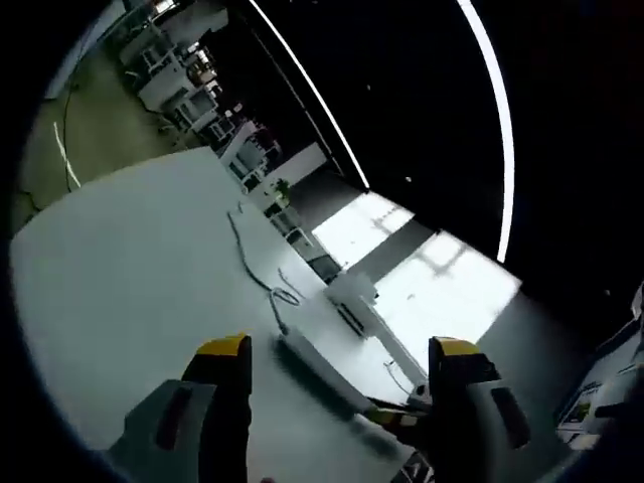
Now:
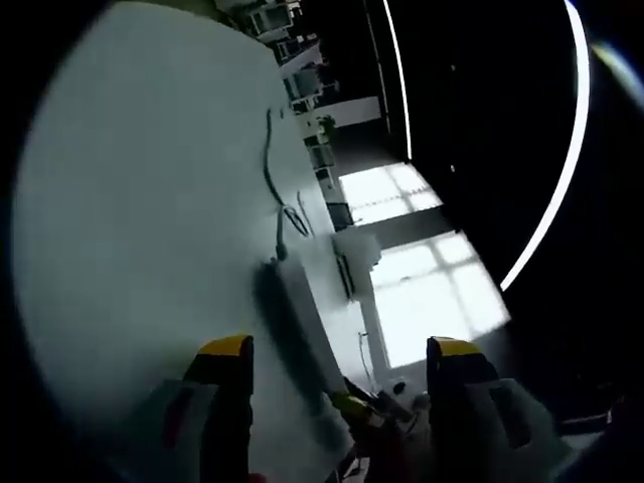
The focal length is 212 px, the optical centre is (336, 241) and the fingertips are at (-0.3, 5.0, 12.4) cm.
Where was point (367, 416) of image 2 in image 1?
[398, 418]
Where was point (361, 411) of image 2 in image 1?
[392, 416]
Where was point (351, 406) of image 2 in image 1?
[382, 415]
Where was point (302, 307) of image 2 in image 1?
[315, 360]
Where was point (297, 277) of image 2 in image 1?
[303, 342]
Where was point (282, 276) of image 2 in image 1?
[292, 344]
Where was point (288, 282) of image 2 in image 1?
[298, 347]
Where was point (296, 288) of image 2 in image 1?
[305, 348]
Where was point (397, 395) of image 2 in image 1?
[421, 396]
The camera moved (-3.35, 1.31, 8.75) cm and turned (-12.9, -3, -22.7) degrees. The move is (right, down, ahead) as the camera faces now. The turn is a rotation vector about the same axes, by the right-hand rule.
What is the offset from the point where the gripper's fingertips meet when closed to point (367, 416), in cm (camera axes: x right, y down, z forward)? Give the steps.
Match in image 1: (398, 418)
Lens distortion: too large to triangulate
Depth ≈ 19.8 cm
Right of the camera ≈ 4.0 cm
Down from the camera ≈ 22.1 cm
From the fingertips = (right, down, depth) - fingertips = (4.0, 22.1, 19.8) - (-0.3, 5.0, 12.4) = (4.3, 17.1, 7.4) cm
Between the fingers? no
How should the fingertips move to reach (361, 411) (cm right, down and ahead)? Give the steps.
Match in image 1: (392, 416)
Lens distortion: too large to triangulate
Depth ≈ 20.1 cm
Right of the camera ≈ 3.2 cm
Down from the camera ≈ 21.3 cm
From the fingertips = (right, down, depth) - fingertips = (3.2, 21.3, 20.1) - (-0.3, 5.0, 12.4) = (3.5, 16.3, 7.7) cm
Between the fingers? no
